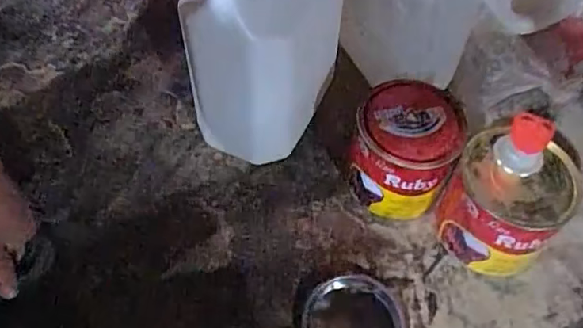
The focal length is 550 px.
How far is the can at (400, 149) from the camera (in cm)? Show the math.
Edges: (407, 80), (407, 219)
Real span ≈ 15.5 cm
Apparent span = 219 − 80 = 139 px
Distance from the camera = focal length × real span ÷ apparent span = 550 × 15.5 ÷ 139 = 61.3 cm
